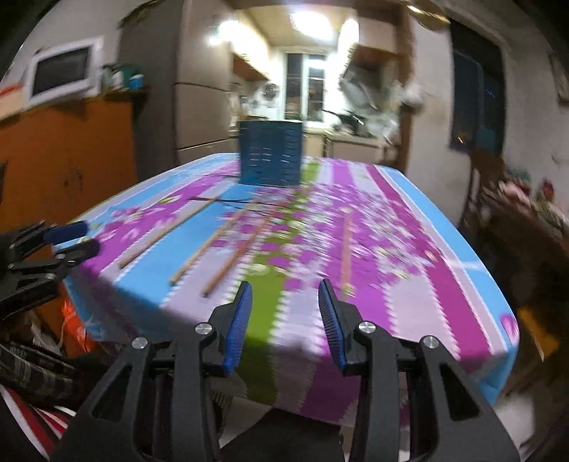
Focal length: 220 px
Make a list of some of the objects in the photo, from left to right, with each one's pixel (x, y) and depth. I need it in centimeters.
- wooden chopstick: [122, 263], 20.7 cm
- striped floral tablecloth: [177, 245], 24.8 cm
- wooden chopstick: [212, 284], 19.0 cm
- dark blue plastic basket: [271, 151], 42.1 cm
- wooden chopstick: [345, 269], 22.1 cm

